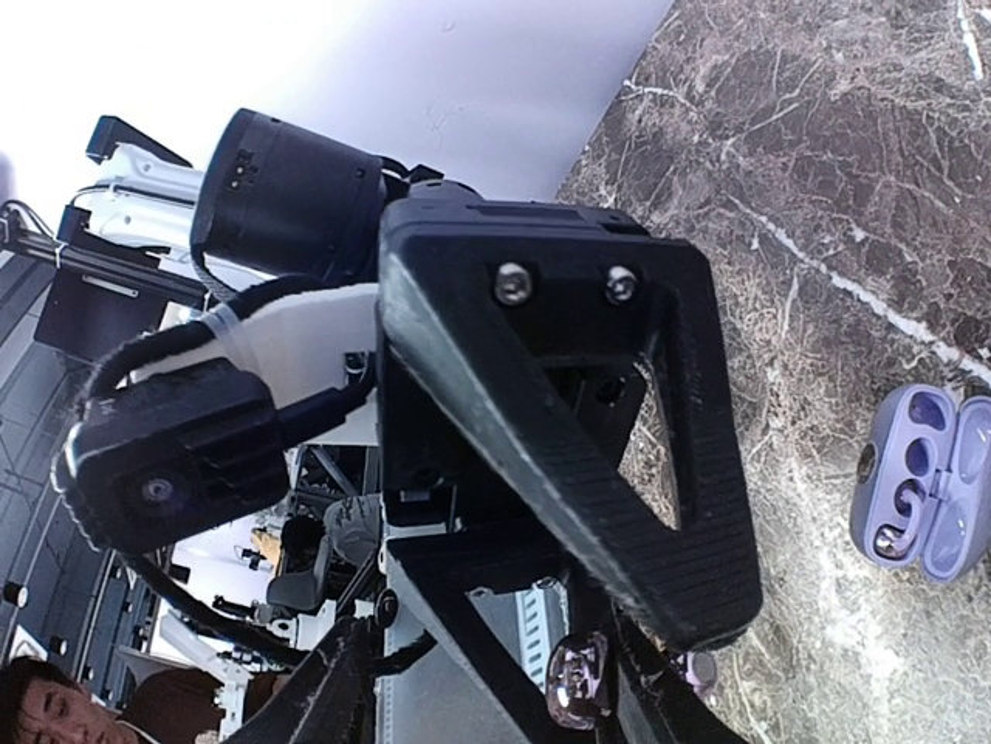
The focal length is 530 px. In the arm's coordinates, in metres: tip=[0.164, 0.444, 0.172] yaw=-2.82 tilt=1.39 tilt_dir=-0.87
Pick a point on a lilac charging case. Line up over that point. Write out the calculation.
Lilac charging case: pixel (923, 468)
Where the gripper would land: (865, 634)
Error right in the image ≈ 0.051 m
Error up in the image ≈ 0.041 m
Image right, in the arm's axes = (cos(yaw), sin(yaw)) = (cos(-2.82), sin(-2.82)) = (-0.949, -0.316)
Image up, in the arm's axes = (-sin(yaw), cos(yaw)) = (0.316, -0.949)
Move = error right * image right + error up * image up = 0.051 * (-0.949, -0.316) + 0.041 * (0.316, -0.949) = (-0.035, -0.055) m
New position = tip + move = (0.164, 0.444) + (-0.035, -0.055) = (0.129, 0.389) m
Distance to move = sqrt((-0.035)^2 + (-0.055)^2) = 0.065 m
Already lined up (within 0.02 m)? 0.065 >= 0.02, so no
